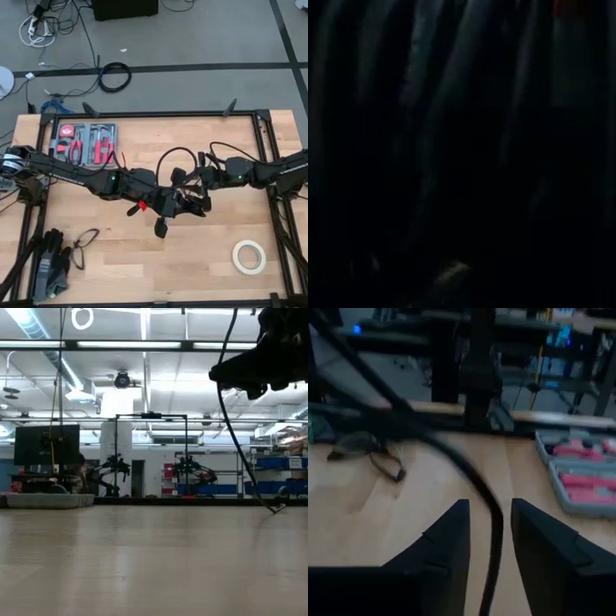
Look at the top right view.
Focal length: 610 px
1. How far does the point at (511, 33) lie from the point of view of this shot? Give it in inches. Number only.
3.4
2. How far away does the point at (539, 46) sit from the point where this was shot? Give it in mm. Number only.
86
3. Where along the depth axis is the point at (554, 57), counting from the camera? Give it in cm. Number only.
8.6
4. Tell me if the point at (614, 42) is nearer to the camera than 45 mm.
no
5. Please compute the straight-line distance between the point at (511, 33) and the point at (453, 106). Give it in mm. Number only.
14
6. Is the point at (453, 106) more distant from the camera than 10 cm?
no
